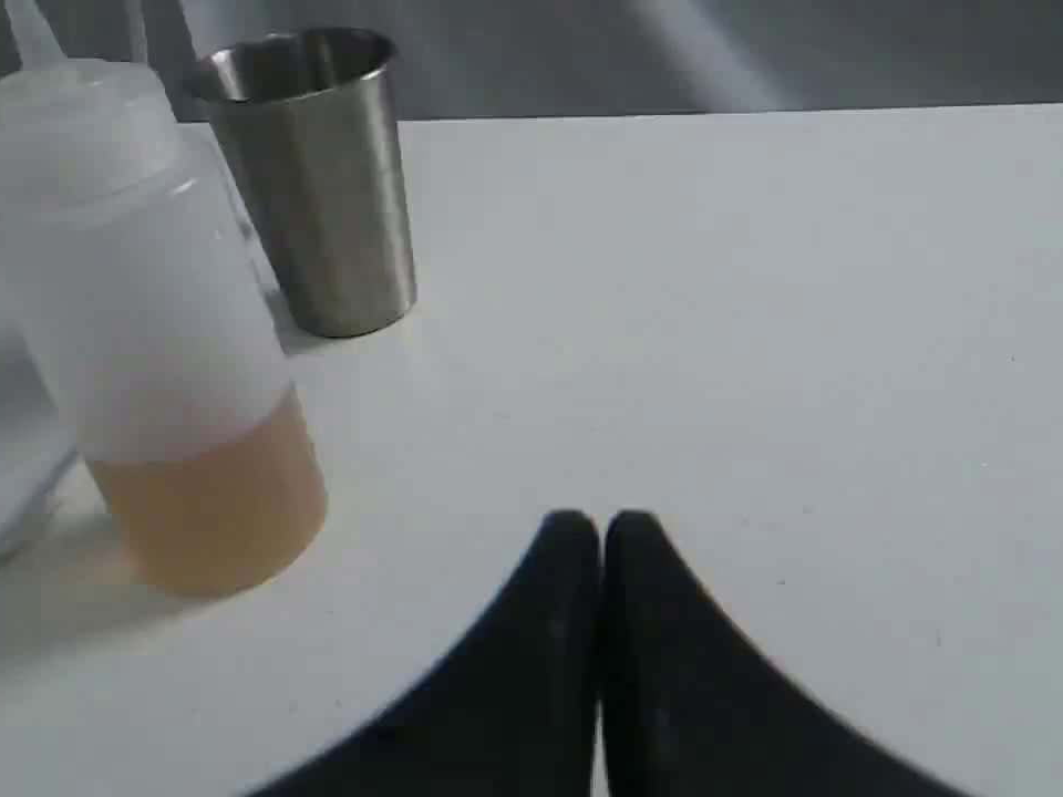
What does the bottle measure lengthwise? No need to be exact.
7 in.
What's the camera depth reading for the bottle? No need to be exact.
11 in.
